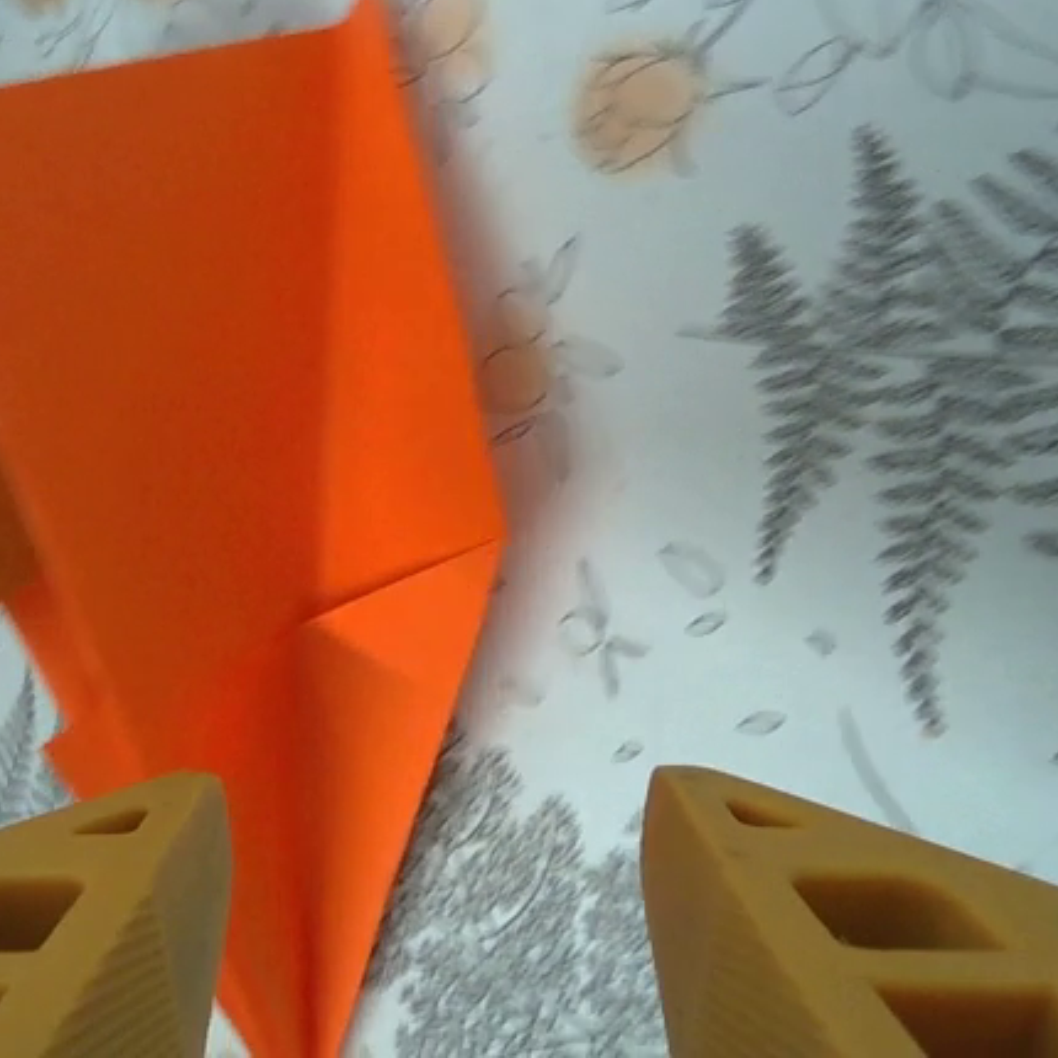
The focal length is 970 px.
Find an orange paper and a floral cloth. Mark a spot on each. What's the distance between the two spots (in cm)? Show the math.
Orange paper: pixel (185, 252), depth ≈ 15.2 cm
Floral cloth: pixel (825, 171), depth ≈ 12.9 cm
Offset across the image ≈ 9.2 cm
Depth offset = 15.2 - 12.9 = 2.3 cm
Total distance = sqrt(offset across the image^2 + depth offset^2) = sqrt(9.2^2 + 2.3^2) = 9.5 cm
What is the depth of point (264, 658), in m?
0.17
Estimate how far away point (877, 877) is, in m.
0.07
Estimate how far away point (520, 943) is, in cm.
16.1
